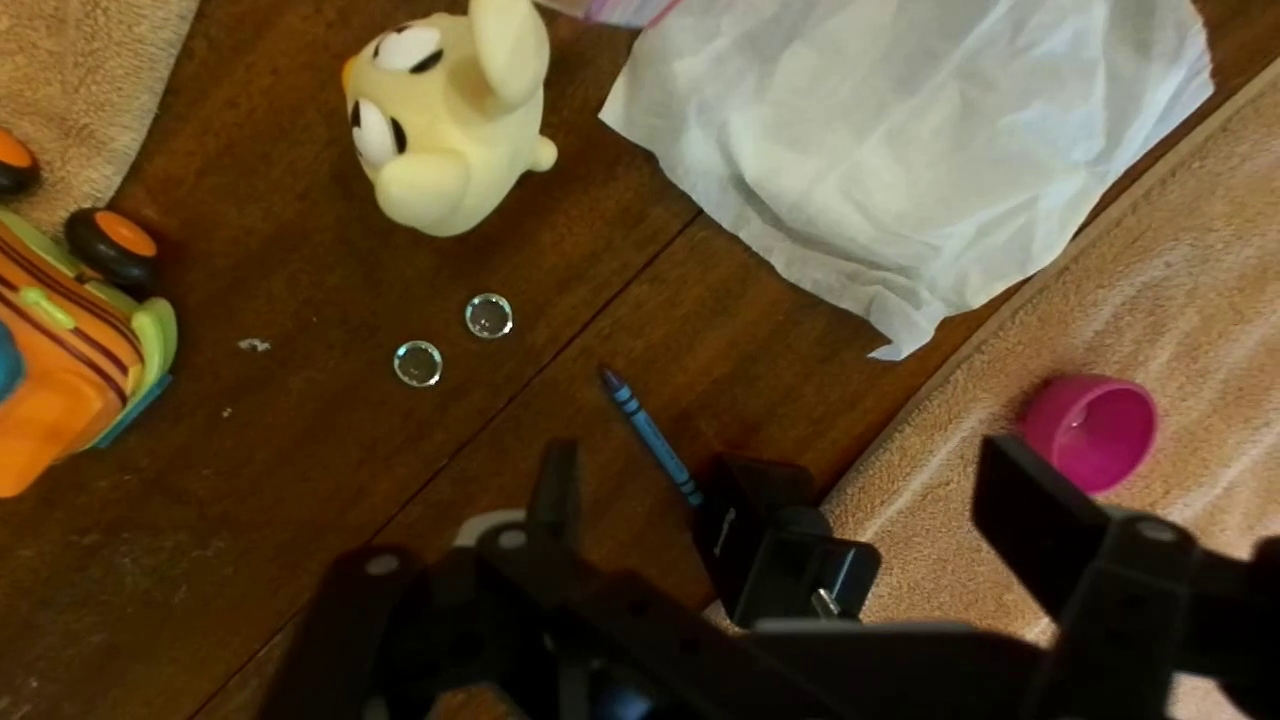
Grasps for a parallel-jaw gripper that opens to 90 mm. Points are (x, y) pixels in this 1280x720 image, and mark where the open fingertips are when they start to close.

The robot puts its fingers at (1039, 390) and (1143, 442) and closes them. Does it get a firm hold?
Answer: Yes

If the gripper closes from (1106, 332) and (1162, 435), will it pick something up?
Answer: No

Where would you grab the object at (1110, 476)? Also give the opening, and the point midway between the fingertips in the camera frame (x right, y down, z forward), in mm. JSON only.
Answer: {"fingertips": [[1047, 496], [1172, 375]], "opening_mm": 82, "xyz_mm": [231, 36, 366]}

